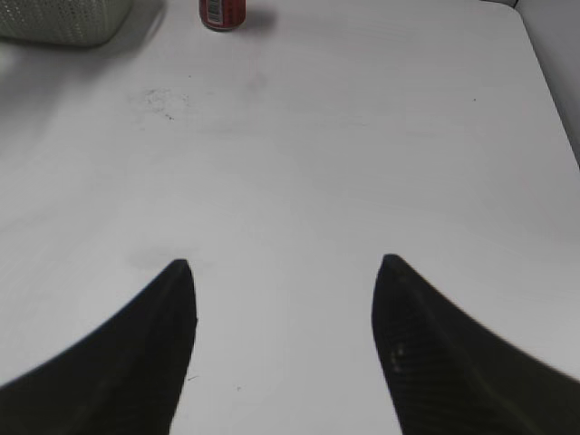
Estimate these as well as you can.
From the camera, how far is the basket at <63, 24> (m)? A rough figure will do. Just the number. 0.45
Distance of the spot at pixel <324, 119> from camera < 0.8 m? Yes
